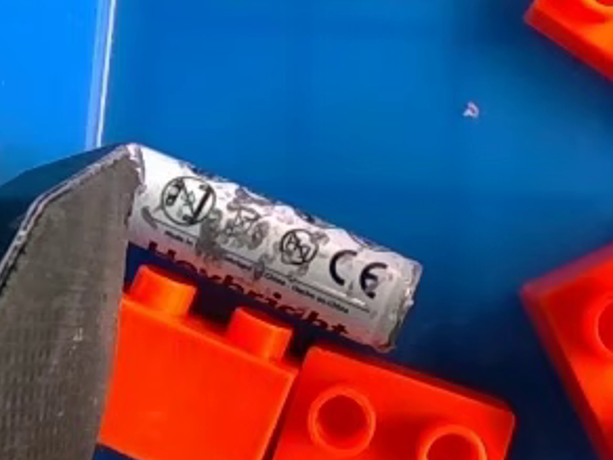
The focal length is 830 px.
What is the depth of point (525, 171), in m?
0.124
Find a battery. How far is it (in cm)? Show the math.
Pixel: (276, 240)
Edge pixels: (249, 292), (286, 205)
Span in the image = sqrt((286 - 249)^2 + (292 - 205)^2) = 95 px
Real span: about 1.3 cm
Depth = focal length * real span / span in the image = 830 * 1.3 / 95 = 11.4 cm
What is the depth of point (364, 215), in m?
0.124
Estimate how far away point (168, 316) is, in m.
0.111
